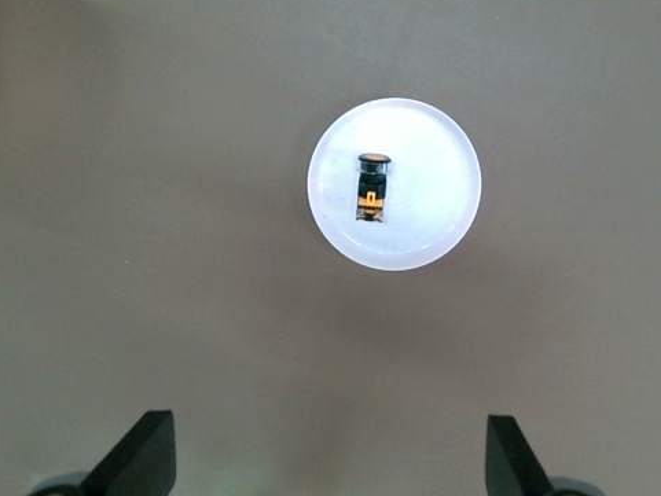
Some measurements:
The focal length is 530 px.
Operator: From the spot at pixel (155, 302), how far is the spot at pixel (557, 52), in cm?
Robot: approx. 53.1 cm
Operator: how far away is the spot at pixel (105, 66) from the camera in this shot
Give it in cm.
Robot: approx. 58.6 cm
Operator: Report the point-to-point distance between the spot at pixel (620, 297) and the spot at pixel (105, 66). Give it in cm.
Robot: approx. 62.7 cm
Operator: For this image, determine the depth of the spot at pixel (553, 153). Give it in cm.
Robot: approx. 55.3 cm
